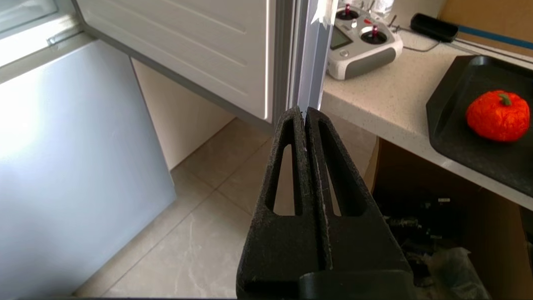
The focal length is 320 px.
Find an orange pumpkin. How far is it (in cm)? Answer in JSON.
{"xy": [498, 118], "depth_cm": 44.7}
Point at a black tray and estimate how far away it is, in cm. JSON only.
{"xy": [518, 163], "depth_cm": 44.9}
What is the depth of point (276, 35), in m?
0.398
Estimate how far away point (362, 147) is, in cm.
154.2
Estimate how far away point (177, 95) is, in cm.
113.6
